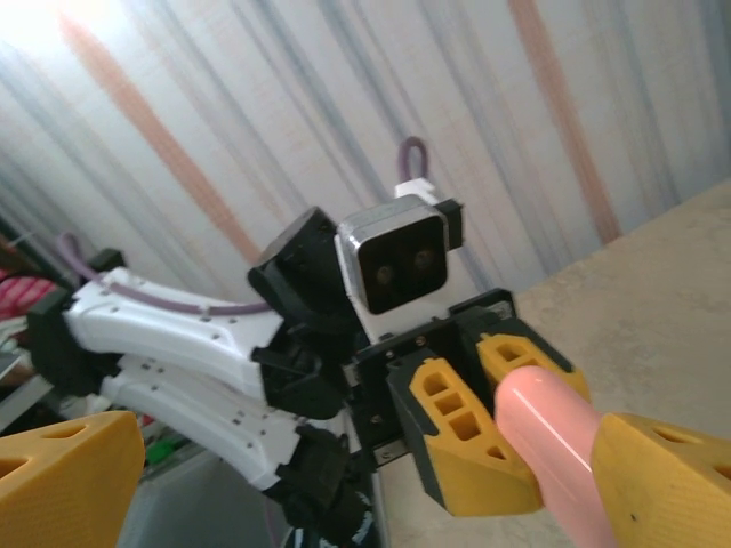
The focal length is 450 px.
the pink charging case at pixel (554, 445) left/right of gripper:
right
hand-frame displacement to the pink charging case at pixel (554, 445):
right 2.1 inches, down 1.2 inches and forward 1.0 inches
